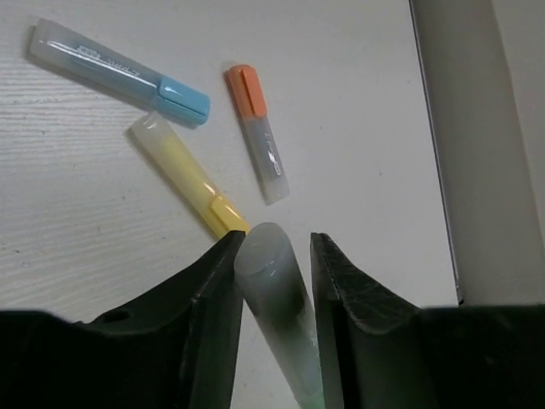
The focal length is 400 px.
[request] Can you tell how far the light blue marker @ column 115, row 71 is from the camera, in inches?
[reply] 9.9 in
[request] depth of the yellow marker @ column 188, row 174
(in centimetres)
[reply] 28.5 cm
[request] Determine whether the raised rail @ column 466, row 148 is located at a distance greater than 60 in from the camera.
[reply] no
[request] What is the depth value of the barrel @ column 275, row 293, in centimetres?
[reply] 12.1 cm
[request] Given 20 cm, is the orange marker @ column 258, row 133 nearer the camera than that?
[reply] no
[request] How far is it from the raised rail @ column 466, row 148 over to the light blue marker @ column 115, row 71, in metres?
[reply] 0.586 m
